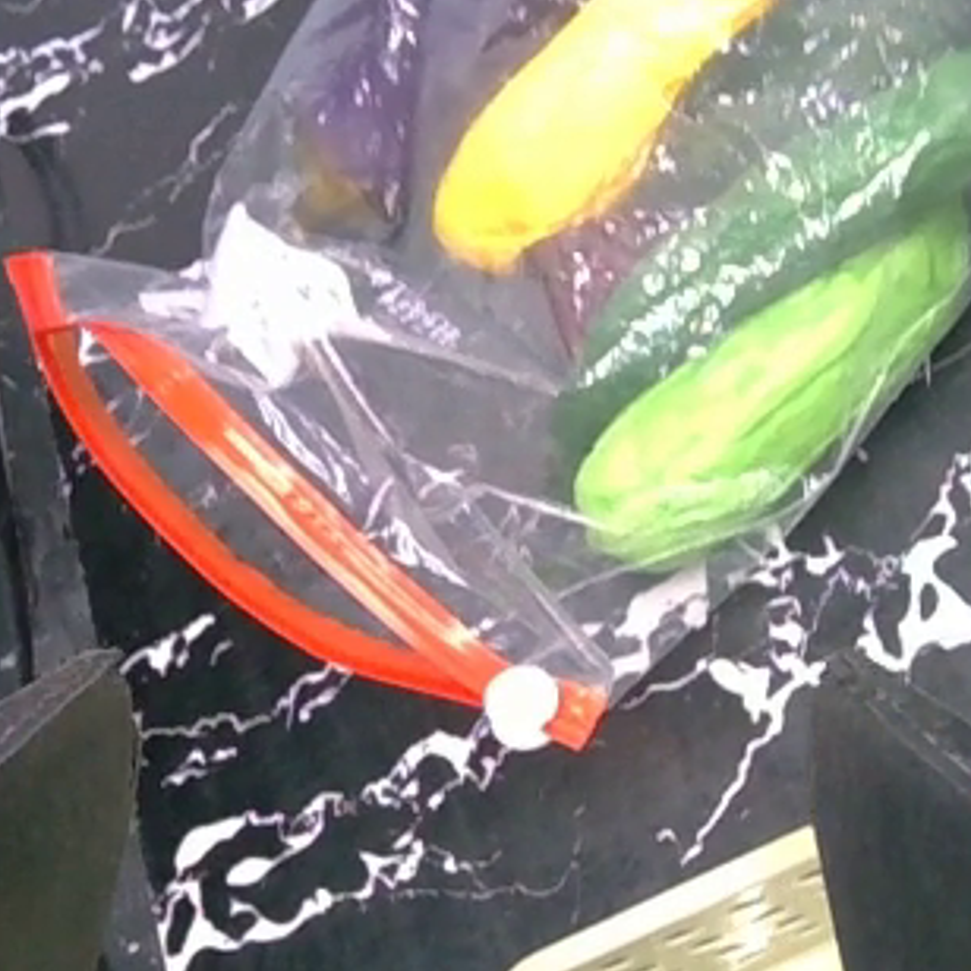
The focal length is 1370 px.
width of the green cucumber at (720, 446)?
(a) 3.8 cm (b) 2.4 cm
a
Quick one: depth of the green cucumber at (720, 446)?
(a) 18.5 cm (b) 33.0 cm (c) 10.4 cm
b
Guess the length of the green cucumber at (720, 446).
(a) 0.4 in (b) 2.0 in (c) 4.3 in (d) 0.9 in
c
